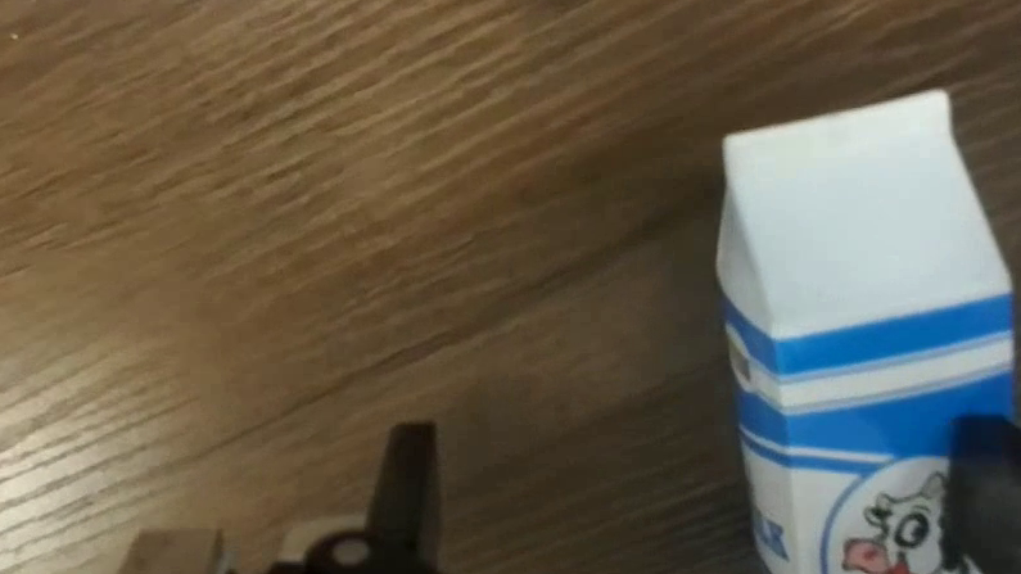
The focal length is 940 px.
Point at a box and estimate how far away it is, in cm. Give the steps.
Position in the image: (882, 391)
Edges: (739, 412), (1013, 375)
Size in the image = sqrt((1013 - 739)^2 + (412 - 375)^2) = 276 px
True size: about 4.3 cm
Depth = focal length * true size / size in the image = 940 * 4.3 / 276 = 14.6 cm
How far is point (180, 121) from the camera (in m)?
0.179
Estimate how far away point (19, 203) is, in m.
0.186
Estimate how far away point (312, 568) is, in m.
0.111
